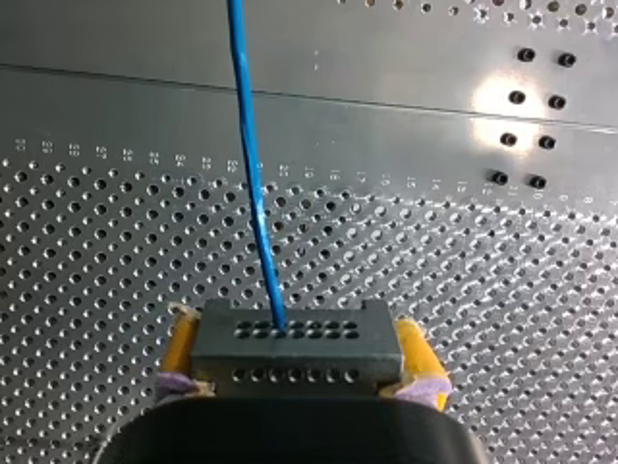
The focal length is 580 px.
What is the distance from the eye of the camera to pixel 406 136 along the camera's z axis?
446 millimetres

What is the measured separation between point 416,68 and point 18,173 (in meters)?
0.310

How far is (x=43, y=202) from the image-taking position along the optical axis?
17.70 inches

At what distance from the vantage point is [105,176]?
446 millimetres

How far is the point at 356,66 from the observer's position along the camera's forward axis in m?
0.430

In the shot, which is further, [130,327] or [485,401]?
[485,401]

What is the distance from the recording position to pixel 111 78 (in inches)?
16.87

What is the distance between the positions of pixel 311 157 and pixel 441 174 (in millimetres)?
101

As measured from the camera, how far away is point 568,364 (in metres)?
0.509

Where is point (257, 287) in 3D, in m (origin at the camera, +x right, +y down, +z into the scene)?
(-0.042, 0.045, 0.476)

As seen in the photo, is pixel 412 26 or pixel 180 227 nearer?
pixel 412 26

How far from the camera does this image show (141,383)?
0.497 m

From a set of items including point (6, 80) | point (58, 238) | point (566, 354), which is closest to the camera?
point (6, 80)

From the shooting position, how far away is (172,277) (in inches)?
18.53

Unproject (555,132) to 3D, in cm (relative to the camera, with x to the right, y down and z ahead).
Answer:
(18.6, -7.5, 45.0)

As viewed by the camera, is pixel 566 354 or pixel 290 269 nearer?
pixel 290 269

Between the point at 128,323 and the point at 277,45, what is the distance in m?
0.254

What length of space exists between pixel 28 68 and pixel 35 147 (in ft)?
0.188

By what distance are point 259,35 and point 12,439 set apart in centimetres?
40.9

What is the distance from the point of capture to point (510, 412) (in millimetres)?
519

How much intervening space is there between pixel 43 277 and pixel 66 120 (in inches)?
5.08

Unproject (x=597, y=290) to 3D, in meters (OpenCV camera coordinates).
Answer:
(0.238, 0.049, 0.489)

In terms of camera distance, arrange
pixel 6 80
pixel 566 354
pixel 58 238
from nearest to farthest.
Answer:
pixel 6 80
pixel 58 238
pixel 566 354
